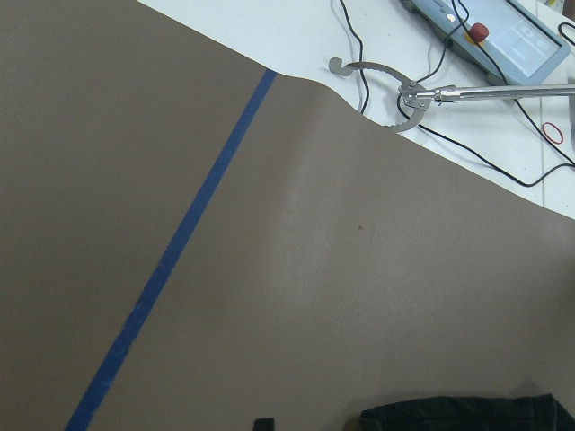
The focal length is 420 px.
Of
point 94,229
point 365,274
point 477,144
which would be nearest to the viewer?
point 94,229

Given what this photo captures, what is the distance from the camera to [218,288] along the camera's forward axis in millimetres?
275

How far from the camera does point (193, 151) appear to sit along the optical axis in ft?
1.041

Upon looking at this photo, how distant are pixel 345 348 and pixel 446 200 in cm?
17.6

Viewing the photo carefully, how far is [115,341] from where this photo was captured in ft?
0.794

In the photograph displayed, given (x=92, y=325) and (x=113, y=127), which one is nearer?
(x=92, y=325)

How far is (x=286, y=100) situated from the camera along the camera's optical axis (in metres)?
0.371

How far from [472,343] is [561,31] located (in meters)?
0.833

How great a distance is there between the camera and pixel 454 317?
324 mm

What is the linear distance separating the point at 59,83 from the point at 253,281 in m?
0.205

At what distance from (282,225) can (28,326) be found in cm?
17.1

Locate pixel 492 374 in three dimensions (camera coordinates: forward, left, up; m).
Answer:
(0.312, -0.153, -0.118)

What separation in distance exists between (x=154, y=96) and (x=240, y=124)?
70 mm

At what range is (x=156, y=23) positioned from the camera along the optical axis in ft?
1.195

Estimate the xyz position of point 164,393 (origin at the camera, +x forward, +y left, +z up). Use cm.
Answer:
(23.8, 7.0, -10.0)

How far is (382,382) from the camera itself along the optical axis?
282mm

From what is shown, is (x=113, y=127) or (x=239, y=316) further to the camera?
(x=113, y=127)

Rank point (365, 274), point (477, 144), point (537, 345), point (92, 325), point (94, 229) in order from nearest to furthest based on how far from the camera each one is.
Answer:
point (92, 325)
point (94, 229)
point (365, 274)
point (537, 345)
point (477, 144)

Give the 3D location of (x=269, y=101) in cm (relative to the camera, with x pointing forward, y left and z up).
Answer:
(36.4, 1.6, 10.2)

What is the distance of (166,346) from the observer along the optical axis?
0.819 feet

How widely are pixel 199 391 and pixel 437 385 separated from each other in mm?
166

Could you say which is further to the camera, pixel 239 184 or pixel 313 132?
pixel 313 132

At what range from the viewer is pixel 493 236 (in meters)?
0.377
